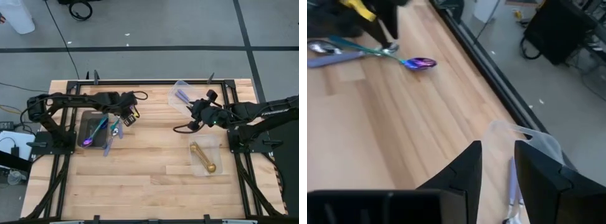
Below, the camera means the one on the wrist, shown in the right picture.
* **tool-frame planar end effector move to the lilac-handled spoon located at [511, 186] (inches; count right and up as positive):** [1.7, -7.8]
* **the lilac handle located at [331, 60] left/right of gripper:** left
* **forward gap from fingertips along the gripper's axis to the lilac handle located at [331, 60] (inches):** 11.1
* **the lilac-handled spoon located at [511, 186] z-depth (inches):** 14.5
